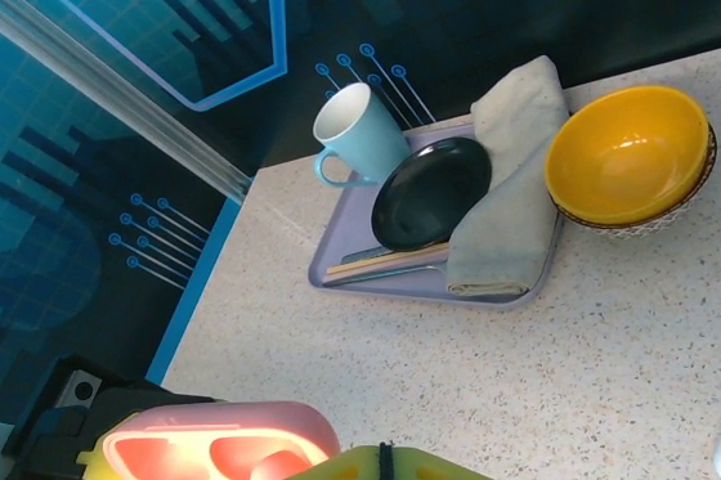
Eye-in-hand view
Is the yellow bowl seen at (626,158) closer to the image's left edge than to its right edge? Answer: no
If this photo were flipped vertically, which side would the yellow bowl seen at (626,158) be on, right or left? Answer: right
